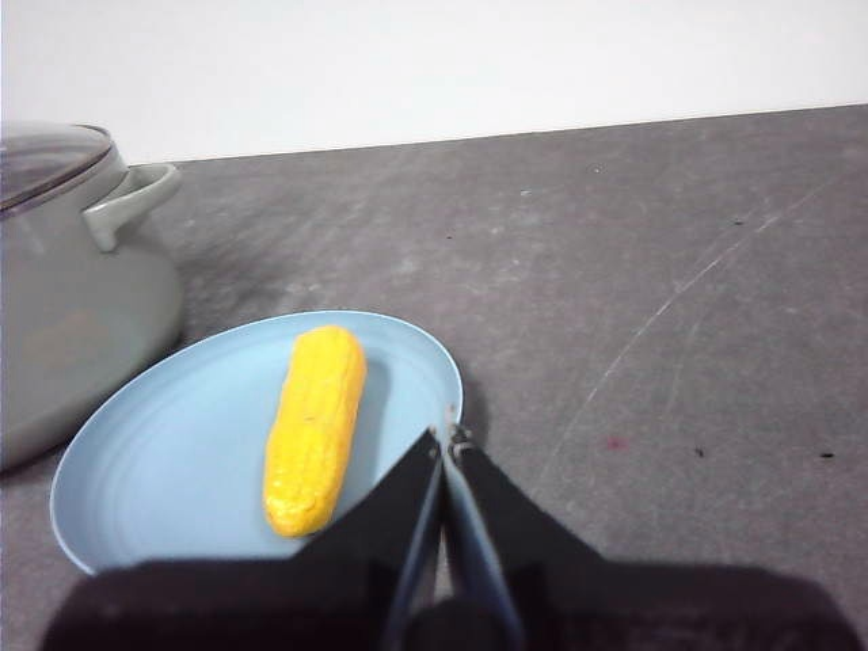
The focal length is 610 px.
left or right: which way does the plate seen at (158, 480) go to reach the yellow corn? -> Right
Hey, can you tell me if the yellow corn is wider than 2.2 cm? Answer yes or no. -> Yes
